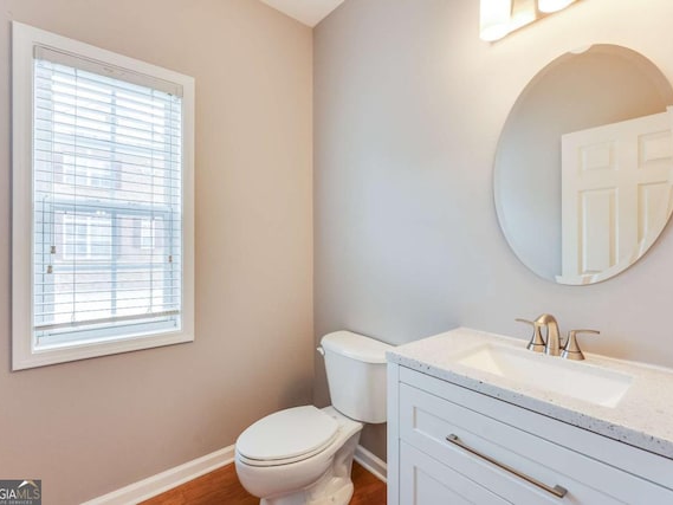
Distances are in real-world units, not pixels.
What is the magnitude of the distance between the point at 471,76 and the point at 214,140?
1.31 meters

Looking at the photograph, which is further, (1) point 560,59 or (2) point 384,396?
(2) point 384,396

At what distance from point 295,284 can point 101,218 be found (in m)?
1.08

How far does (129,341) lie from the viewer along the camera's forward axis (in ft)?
5.17

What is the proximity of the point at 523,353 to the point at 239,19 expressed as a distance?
218 cm

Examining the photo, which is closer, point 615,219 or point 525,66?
point 615,219

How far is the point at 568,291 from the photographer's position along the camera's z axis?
1080 millimetres

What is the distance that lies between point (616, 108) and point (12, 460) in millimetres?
2522

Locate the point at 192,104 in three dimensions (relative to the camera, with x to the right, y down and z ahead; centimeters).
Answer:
(-74, -76, 172)

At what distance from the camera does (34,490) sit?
139 cm

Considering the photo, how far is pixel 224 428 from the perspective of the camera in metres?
1.88

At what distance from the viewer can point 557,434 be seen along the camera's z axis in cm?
72

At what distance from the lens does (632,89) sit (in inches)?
37.7

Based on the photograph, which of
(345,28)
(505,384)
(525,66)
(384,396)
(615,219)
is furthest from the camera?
(345,28)

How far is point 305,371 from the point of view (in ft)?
7.25

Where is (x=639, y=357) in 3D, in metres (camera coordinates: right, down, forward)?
(0.88, 0.31, 0.94)

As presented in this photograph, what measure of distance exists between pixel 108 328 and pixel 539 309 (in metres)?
1.82

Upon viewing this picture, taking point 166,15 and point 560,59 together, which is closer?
point 560,59

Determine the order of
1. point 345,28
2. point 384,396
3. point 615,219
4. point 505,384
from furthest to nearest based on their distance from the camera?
point 345,28, point 384,396, point 615,219, point 505,384

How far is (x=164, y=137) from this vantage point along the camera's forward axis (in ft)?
5.50

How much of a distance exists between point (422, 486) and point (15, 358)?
1.59 meters

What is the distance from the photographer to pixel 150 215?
1.65 metres

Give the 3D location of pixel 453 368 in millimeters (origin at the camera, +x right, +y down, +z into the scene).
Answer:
(333, 330, 932)
